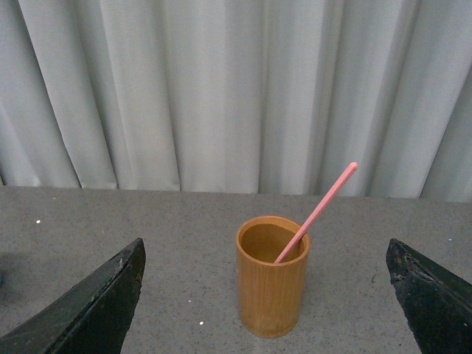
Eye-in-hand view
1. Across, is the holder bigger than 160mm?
Nope.
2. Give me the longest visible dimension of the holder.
149mm.
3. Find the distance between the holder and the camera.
303mm.
